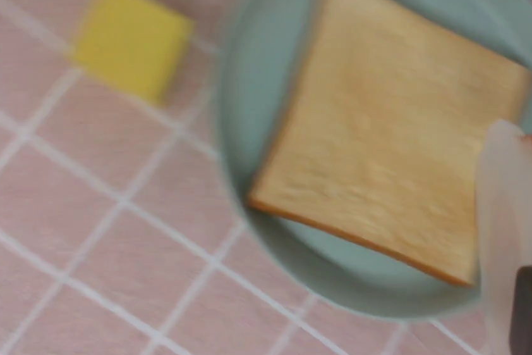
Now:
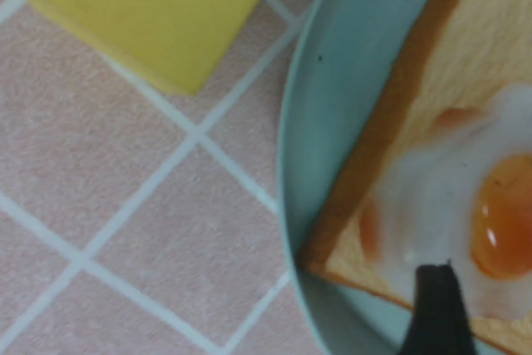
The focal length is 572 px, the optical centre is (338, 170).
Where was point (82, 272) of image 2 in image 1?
[123, 211]
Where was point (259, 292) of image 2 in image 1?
[231, 224]
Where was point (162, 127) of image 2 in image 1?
[161, 127]
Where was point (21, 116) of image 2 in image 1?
[85, 126]
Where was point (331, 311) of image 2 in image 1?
[275, 232]
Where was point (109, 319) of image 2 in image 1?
[140, 238]
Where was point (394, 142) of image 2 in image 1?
[295, 120]
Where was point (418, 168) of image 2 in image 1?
[312, 134]
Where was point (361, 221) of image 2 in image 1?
[277, 168]
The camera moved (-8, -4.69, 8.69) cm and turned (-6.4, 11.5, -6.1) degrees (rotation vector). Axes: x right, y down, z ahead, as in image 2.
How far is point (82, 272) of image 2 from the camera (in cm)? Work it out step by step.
Match in image 1: (123, 211)
Lens distortion: small
With the camera's turn undone = (123, 211) rotated by (6.4, -11.5, 6.1) degrees = (-21, 116)
Disparity in y = 116 − 272 = -156 px
Pixels from centre = 116 − 170 = -54 px
Depth = (focal length × move down − pixels from centre × move ahead) / disparity = (572 × (-4.69) − (-54) × 8.69) / (-156) = (-2682.68 − (-469.26)) / (-156) = -2213.42 / (-156) = 14.2 cm
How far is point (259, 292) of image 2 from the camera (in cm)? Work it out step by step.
Match in image 1: (231, 224)
Lens distortion: small
With the camera's turn undone = (231, 224) rotated by (6.4, -11.5, 6.1) degrees = (104, 142)
Disparity in x = 104 − 259 = -155 px
Pixels from centre = 104 − 338 = -234 px
Depth = (focal length × move right − pixels from centre × move ahead) / disparity = (572 × (-8) − (-234) × 8.69) / (-155) = (-4576 − (-2033.46)) / (-155) = -2542.54 / (-155) = 16.4 cm
